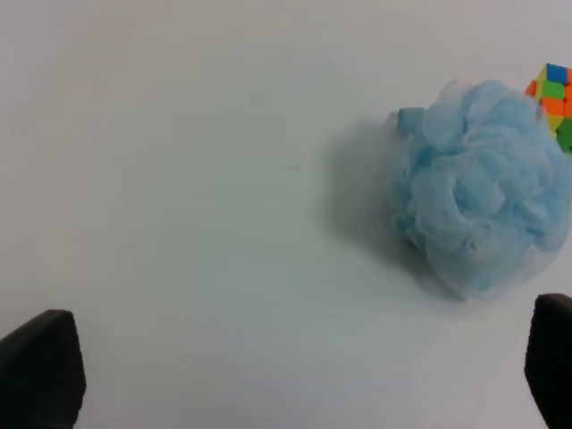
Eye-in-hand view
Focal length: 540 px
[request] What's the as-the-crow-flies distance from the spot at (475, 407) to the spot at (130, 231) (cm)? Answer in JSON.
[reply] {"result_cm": 28.4}
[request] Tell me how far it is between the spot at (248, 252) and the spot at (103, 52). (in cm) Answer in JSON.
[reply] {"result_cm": 24.6}
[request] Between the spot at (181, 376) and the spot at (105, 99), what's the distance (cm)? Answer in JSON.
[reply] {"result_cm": 25.5}
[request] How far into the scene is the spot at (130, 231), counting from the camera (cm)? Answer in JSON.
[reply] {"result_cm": 42.7}
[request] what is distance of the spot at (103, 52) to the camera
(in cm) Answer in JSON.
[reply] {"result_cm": 51.2}
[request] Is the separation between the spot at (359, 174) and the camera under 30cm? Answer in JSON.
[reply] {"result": false}
